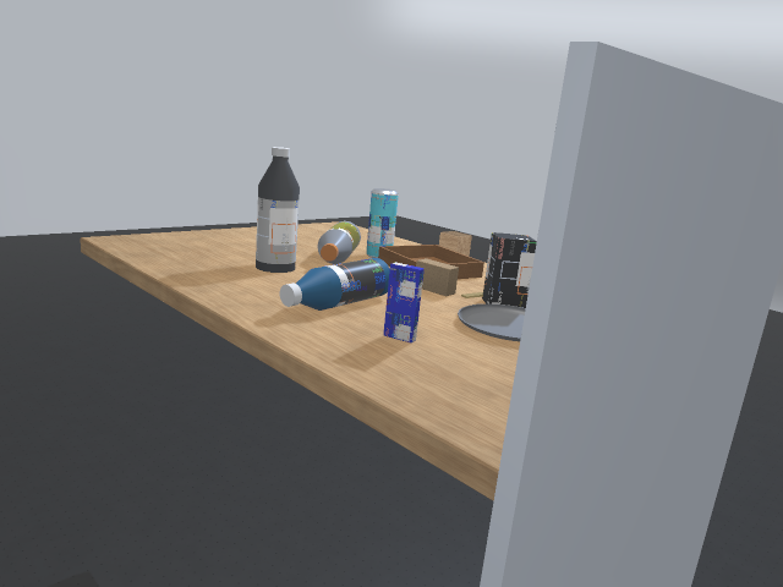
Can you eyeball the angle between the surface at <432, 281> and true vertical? Around 0 deg
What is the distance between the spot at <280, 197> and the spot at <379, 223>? Around 245 mm
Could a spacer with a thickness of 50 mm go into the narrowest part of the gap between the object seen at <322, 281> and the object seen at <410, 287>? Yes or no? Yes
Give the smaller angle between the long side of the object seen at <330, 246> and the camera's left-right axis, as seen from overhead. Around 84 deg
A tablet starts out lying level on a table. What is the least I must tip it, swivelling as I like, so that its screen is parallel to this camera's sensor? Around 74 deg
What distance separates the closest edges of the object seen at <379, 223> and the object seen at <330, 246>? Around 15 mm
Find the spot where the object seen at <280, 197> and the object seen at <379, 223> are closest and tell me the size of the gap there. Around 183 mm
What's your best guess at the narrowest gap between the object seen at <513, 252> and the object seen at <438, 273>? Around 45 mm
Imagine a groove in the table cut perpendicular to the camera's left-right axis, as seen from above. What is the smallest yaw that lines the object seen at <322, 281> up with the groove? Around 38 deg
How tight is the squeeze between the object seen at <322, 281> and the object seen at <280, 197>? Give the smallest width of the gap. Around 145 mm
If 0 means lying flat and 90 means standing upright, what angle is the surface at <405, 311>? Around 90 deg
